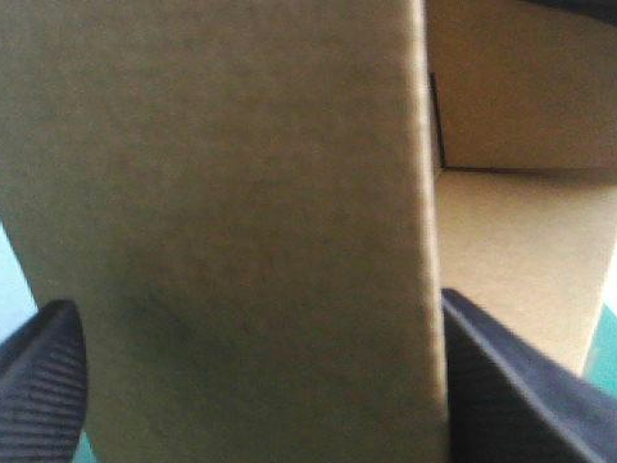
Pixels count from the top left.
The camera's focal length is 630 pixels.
Query: left/right distance from the fingertips to the brown cardboard box at (186, 80)
Result: 0.010 metres left
Query: In this camera frame, is the brown cardboard box at (186, 80) above or below where the gripper is pointing, i.e. should it move up or down?
Result: up
Query: Distance of the brown cardboard box at (186, 80) from the lens?
Result: 0.092 metres
